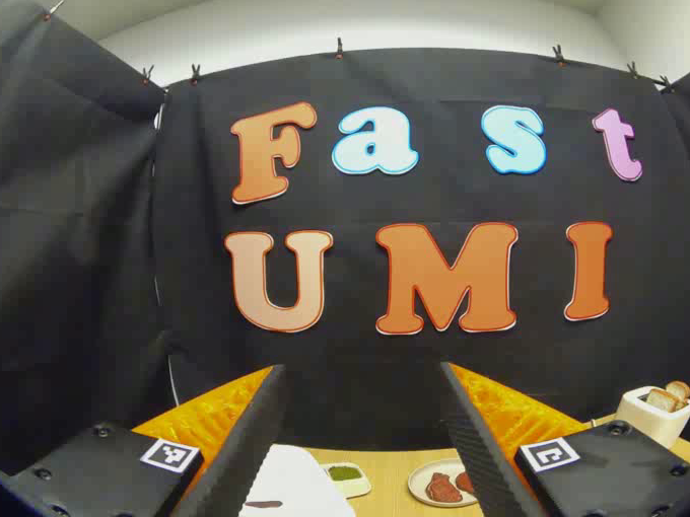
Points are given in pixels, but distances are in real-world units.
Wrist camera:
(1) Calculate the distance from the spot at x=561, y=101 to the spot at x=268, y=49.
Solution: 44.6 inches
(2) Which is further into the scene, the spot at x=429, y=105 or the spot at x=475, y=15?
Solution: the spot at x=475, y=15
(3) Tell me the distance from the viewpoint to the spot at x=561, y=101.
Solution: 28.0 inches
